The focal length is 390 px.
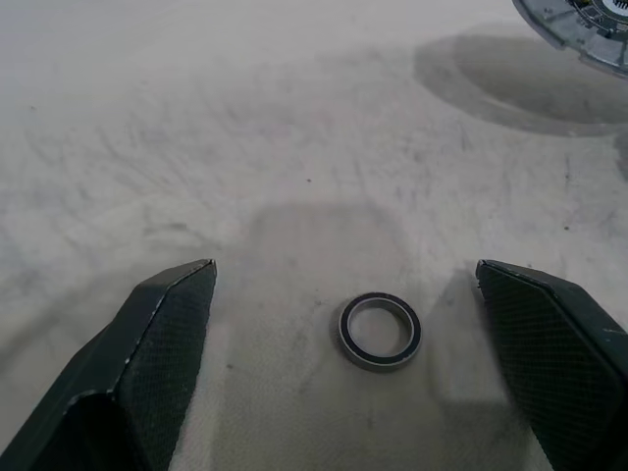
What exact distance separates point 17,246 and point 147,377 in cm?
7.3

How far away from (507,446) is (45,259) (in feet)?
0.399

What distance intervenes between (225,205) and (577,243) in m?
0.102

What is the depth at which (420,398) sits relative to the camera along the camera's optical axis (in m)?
0.081

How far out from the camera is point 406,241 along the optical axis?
0.109m

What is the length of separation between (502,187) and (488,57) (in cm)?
9.5

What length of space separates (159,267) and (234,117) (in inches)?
2.84

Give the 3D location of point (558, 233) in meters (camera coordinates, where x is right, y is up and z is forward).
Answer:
(0.070, 0.001, 0.110)

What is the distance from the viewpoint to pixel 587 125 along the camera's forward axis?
0.145 metres

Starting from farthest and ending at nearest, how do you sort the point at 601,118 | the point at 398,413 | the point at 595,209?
the point at 601,118
the point at 595,209
the point at 398,413

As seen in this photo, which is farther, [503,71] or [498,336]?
[503,71]

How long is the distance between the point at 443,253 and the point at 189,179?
0.082m

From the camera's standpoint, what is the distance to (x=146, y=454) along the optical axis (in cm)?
6.3

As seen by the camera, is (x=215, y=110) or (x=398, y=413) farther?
(x=215, y=110)

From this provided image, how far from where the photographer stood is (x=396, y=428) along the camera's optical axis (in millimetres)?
78

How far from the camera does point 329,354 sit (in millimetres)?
88

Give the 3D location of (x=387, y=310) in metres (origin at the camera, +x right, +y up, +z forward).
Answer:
(0.018, -0.018, 0.096)

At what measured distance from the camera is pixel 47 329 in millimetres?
91

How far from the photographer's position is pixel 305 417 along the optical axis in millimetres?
79

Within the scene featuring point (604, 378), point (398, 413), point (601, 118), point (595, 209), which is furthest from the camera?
point (601, 118)

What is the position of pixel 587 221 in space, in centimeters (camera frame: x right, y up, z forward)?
(8.0, 0.5, 11.2)

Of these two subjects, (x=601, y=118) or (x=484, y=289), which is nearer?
(x=484, y=289)

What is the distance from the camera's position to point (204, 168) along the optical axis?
13.0 cm
